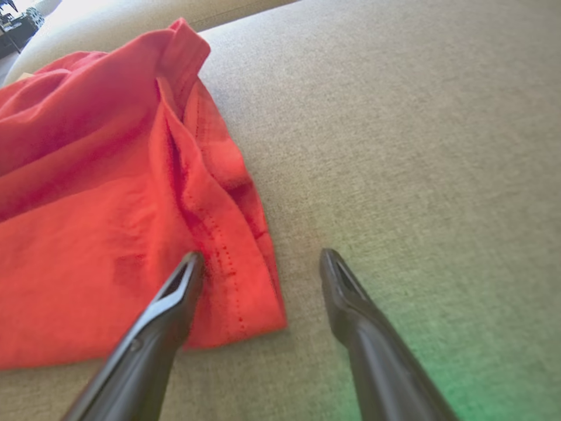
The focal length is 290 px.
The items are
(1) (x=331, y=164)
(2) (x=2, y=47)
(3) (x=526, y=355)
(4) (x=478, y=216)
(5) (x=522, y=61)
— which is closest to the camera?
(3) (x=526, y=355)

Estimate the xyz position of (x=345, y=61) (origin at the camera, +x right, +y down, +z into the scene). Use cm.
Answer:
(4.2, -9.8, 19.3)

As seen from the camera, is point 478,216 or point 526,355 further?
point 478,216

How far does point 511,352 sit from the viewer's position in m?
0.09

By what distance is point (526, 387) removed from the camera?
0.08 metres

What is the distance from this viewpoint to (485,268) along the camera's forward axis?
0.326ft

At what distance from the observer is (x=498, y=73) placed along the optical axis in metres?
0.16

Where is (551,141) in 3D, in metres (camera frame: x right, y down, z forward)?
(0.115, -0.030, 0.128)

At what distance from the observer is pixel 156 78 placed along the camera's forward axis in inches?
6.01

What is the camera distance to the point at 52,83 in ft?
0.52

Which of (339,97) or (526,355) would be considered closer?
(526,355)

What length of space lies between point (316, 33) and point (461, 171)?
6.41 inches

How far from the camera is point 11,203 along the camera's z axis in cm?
13.7

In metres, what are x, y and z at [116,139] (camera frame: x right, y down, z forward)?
(-0.091, -0.039, 0.152)

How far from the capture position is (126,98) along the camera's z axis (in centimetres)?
15.1

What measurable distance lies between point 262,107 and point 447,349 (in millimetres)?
147

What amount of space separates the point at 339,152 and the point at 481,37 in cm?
13.2

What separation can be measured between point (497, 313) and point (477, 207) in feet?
0.13

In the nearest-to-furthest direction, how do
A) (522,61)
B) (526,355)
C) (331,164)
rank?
(526,355) < (331,164) < (522,61)

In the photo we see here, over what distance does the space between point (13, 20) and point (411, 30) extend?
2.78m

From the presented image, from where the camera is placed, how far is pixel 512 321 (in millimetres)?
89

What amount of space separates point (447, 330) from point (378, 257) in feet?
0.09

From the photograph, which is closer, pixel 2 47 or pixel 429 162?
pixel 429 162
